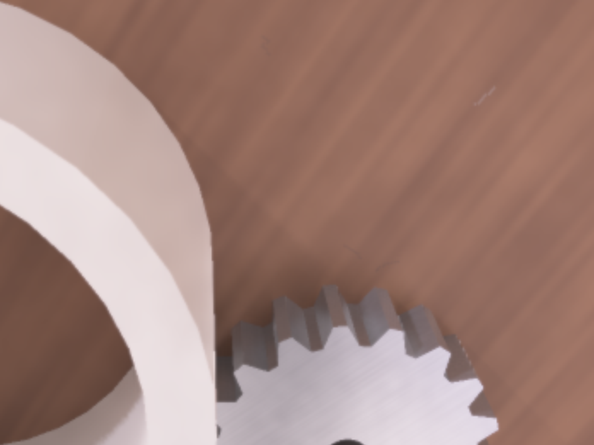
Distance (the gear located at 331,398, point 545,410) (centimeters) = 4.7
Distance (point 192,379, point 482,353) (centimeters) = 7.5
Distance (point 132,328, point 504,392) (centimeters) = 9.0
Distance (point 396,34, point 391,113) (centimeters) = 1.2
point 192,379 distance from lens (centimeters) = 11.4
